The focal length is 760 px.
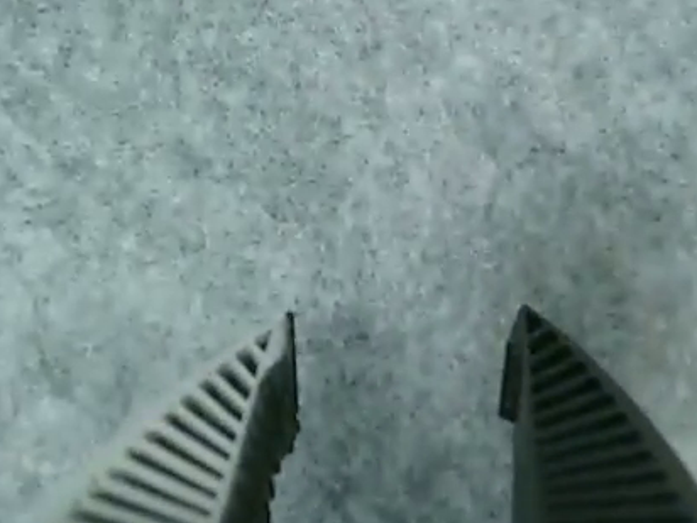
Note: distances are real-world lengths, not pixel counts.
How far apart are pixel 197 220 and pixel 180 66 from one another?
0.031 metres

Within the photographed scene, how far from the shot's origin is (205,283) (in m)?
0.150

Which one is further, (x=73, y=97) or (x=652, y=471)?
(x=73, y=97)

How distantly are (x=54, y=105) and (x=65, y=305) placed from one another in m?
0.038

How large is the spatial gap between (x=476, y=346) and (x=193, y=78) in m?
0.078

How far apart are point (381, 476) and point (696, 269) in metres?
0.080

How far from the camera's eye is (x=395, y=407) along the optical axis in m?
0.154

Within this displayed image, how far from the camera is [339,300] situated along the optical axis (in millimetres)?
153

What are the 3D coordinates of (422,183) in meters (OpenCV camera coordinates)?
(0.015, -0.016, 0.155)

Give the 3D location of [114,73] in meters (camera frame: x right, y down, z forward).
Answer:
(-0.046, -0.037, 0.150)

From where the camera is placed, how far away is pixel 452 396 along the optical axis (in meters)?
0.154

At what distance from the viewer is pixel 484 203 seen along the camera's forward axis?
0.156 m

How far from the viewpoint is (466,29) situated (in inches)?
6.24

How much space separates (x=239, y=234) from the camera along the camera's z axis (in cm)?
15.1

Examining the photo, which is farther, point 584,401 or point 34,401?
point 34,401

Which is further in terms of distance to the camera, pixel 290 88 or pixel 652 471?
pixel 290 88

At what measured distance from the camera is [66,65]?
0.150m

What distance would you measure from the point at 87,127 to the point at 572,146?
0.322 feet

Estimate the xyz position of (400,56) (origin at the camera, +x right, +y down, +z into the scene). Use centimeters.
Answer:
(1.1, -4.2, 15.7)

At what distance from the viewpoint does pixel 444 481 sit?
0.154 m

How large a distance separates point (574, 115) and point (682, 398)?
0.209 ft
